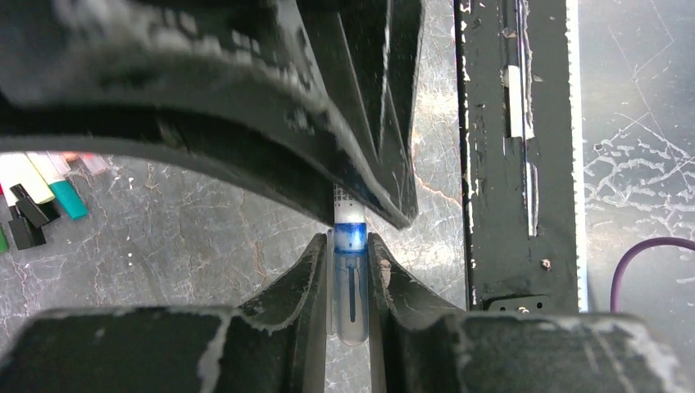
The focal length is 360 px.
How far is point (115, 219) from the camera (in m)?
0.281
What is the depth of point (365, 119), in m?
0.099
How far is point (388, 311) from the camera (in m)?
0.073
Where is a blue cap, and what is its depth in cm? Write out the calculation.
Position in the image: (65, 196)
Edge pixels: (57, 182), (80, 217)
Size in the image = √((80 − 57)² + (217 − 182)²) = 42 px
Physical size ≈ 3.1 cm
Depth = focal length × physical size / size in the image = 360 × 3.1 / 42 = 26.6 cm
